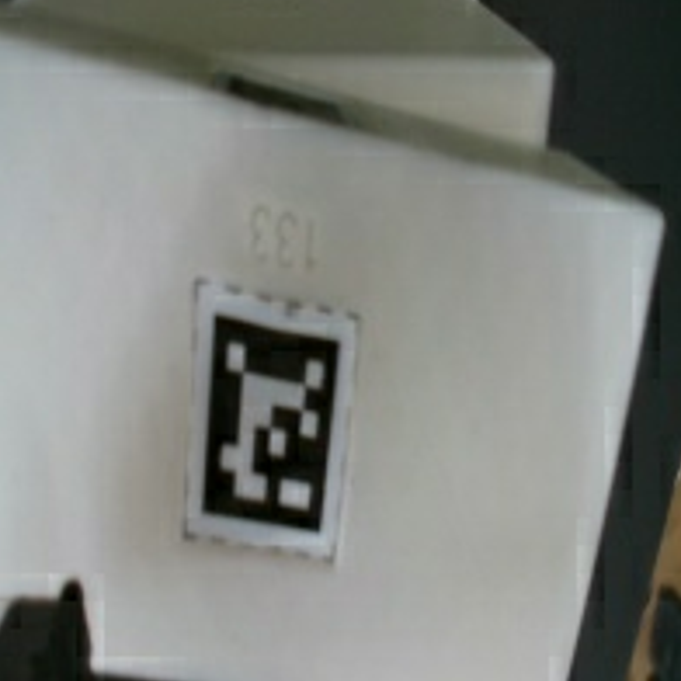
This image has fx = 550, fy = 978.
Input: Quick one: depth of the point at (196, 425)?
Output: The depth is 8.7 cm.
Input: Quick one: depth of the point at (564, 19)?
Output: The depth is 24.5 cm.
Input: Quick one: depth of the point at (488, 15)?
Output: The depth is 14.7 cm.
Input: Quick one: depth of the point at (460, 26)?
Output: The depth is 13.6 cm.
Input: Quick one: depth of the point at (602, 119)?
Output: The depth is 25.9 cm.
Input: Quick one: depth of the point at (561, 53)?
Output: The depth is 24.9 cm.
